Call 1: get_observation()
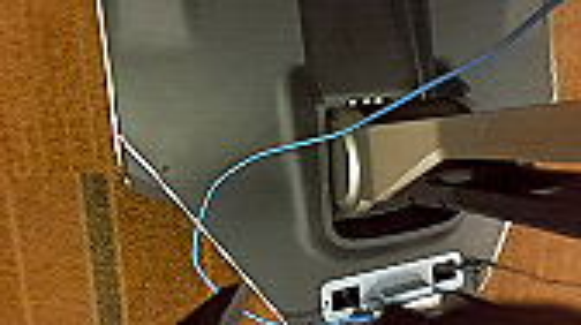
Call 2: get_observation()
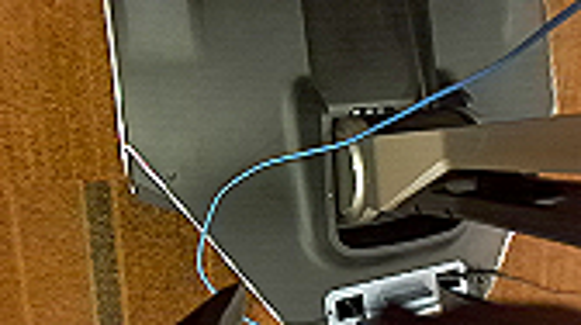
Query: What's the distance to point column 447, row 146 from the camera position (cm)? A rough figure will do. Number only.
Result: 23
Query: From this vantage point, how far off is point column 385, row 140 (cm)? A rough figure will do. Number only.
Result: 29
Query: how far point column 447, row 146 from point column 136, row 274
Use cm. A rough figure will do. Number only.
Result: 65
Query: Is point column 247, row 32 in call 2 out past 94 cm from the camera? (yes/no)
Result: No
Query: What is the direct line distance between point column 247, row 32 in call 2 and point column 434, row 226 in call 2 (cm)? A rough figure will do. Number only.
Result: 36
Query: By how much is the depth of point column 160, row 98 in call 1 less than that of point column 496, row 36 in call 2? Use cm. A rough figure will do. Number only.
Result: 12
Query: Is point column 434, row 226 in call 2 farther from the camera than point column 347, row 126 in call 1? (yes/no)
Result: Yes
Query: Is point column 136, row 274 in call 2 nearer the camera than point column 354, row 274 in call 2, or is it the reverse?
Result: point column 354, row 274 in call 2
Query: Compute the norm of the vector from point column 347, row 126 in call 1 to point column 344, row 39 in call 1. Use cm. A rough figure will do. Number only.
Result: 17
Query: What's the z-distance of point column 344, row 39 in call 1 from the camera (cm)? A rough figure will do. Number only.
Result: 44
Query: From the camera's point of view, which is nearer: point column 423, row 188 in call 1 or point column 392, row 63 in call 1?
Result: point column 423, row 188 in call 1
